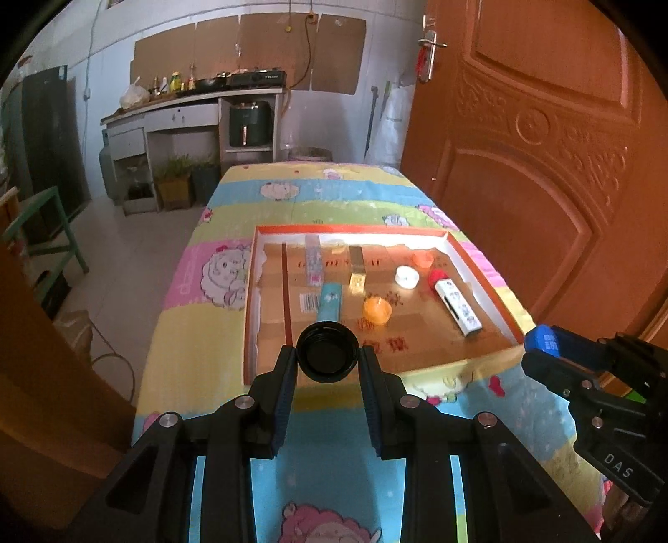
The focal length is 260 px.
Does the white printed packet located at <457, 307> fail to be nearer the camera than the black bottle cap located at <328, 353>?
yes
To give the red cap located at <436, 275> more sideways clearance from the black bottle cap located at <328, 353>, which way should the red cap located at <436, 275> be slid in the image, left or right?
right
